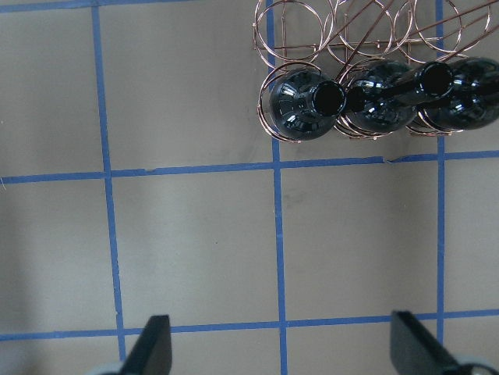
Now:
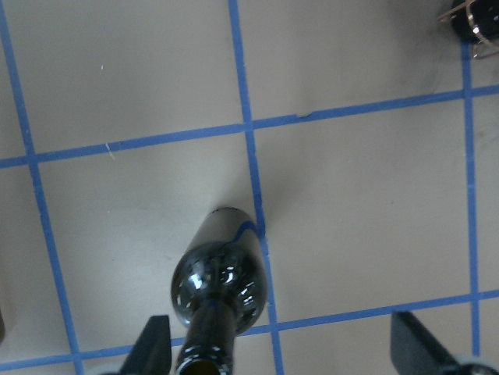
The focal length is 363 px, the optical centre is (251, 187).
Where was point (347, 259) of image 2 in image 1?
[180, 284]
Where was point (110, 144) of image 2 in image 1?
[2, 178]
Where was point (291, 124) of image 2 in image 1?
[141, 176]
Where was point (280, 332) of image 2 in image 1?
[125, 337]
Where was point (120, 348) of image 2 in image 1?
out of view
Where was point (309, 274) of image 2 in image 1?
[150, 293]
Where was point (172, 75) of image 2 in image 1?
[53, 132]
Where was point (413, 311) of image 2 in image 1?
[232, 330]
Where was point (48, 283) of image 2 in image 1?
out of view
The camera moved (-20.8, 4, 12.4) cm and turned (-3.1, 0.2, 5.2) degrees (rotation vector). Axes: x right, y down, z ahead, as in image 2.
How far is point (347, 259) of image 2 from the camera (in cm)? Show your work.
In image 1: (180, 284)
Lens distortion: small
With the camera's turn undone = (180, 284) rotated by (3.1, -0.2, -5.2) degrees = (188, 269)
Shift in x = 188 - 347 = -159 px
Pixels from centre = 188 - 251 = -63 px
Depth = (focal length * move right - pixels from centre * move ahead) / shift = (363 * (-20.8) - (-63) * 12.4) / (-159) = (-7550.4 - (-781.2)) / (-159) = -6769.2 / (-159) = 42.6 cm
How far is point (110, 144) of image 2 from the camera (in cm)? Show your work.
In image 1: (2, 178)
Lens distortion: small
With the camera's turn undone = (2, 178) rotated by (3.1, -0.2, -5.2) degrees = (-1, 181)
Shift in x = -1 - 110 = -111 px
Pixels from centre = -1 - 251 = -252 px
Depth = (focal length * move right - pixels from centre * move ahead) / shift = (363 * (-20.8) - (-252) * 12.4) / (-111) = (-7550.4 - (-3124.8)) / (-111) = -4425.6 / (-111) = 39.9 cm
